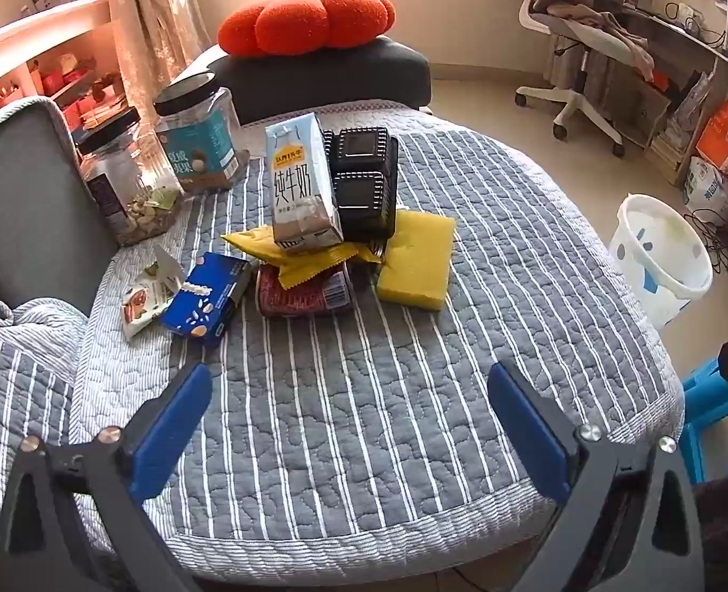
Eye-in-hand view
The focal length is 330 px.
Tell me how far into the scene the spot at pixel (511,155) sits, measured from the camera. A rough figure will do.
454 millimeters.
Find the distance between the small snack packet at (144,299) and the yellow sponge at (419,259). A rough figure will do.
286 millimeters.
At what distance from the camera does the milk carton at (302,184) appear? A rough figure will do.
240 millimeters.
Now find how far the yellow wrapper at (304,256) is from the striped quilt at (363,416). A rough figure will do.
136 millimeters.
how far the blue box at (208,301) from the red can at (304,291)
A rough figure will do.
95 millimeters.
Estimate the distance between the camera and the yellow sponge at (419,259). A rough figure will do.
287 millimeters.
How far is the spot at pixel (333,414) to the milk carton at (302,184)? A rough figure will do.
181 millimeters.
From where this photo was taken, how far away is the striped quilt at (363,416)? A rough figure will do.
246 millimeters.
